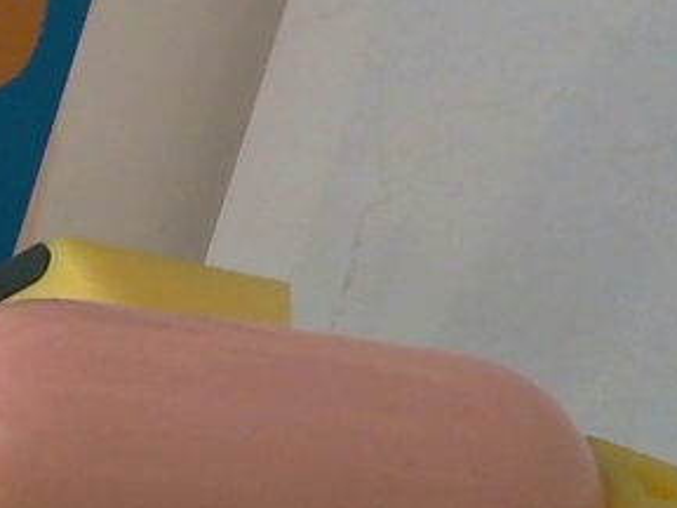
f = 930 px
Compare the depth of the surface at [379, 283] and the surface at [170, 104]. Which is farther?
surface at [170, 104]
What's the distance to the surface at [302, 22] from the camera position (m)? Round it. Just the number.
0.66
From this vantage point, how far off is the surface at [459, 34] (m)? Round it. Just the number.
0.50
Work out how far the surface at [102, 88] is from the camera's viewpoint. [m] Round it. Just the number.
0.70
Which one's further back, the surface at [327, 393] or the surface at [518, 278]?
surface at [518, 278]
